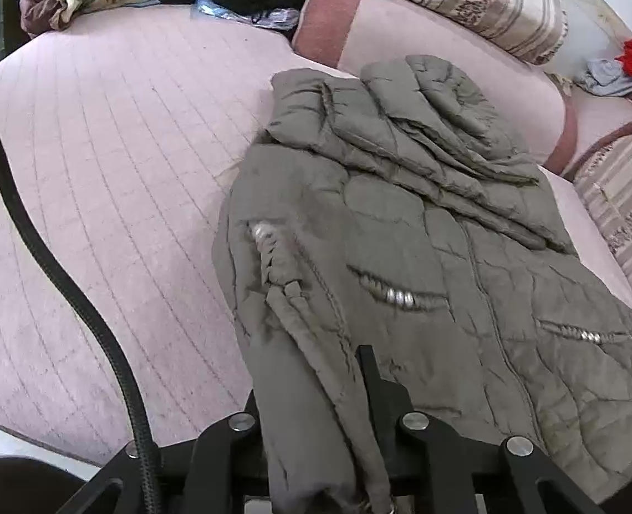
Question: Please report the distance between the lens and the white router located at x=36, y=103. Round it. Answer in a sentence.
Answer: There isn't a white router in this view.

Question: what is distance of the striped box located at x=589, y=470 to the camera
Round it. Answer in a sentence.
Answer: I can't tell, because I don't see any striped box.

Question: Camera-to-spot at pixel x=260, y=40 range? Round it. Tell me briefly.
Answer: About 59 cm from the camera.

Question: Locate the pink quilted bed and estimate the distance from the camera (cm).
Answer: x=82, y=185, 27 cm

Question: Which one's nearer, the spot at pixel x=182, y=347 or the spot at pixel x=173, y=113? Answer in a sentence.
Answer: That would be the spot at pixel x=182, y=347.

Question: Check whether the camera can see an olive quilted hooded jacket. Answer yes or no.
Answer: Yes.

